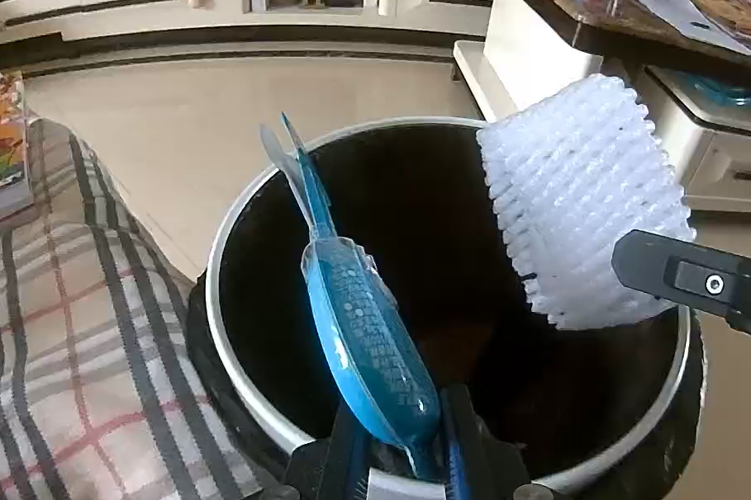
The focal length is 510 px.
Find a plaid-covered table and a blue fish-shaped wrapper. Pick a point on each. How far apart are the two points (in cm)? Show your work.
Plaid-covered table: pixel (66, 334), depth ≈ 17.8 cm
Blue fish-shaped wrapper: pixel (363, 334), depth ≈ 10.5 cm
Gap in the image plane ≈ 13.4 cm
Depth gap = 17.8 − 10.5 = 7.3 cm
Straight-line distance = √(gap in the image plane² + depth gap²) = √(13.4² + 7.3²) = 15.3 cm
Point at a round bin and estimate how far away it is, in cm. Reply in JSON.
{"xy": [265, 416], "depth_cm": 15.1}
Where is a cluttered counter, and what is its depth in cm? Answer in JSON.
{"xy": [687, 4], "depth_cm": 84.3}
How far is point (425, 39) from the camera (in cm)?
149.2
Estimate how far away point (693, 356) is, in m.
0.181
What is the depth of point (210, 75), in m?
1.358
